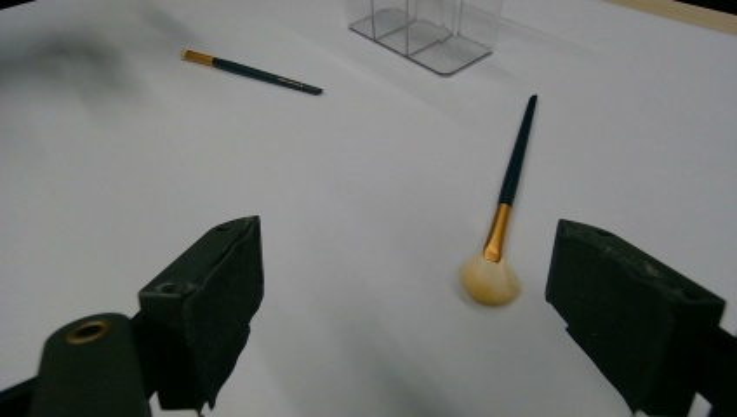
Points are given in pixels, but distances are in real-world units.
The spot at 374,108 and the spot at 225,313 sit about 21.7 cm from each other.
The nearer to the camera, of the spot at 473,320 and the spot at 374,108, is the spot at 473,320.
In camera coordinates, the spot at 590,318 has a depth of 8.2 cm.
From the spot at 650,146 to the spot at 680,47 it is 12.9 cm.
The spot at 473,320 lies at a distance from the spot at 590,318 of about 8.5 cm.
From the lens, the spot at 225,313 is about 7.4 cm away.
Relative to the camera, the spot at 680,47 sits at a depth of 28.7 cm.
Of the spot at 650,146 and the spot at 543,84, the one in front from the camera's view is the spot at 650,146.
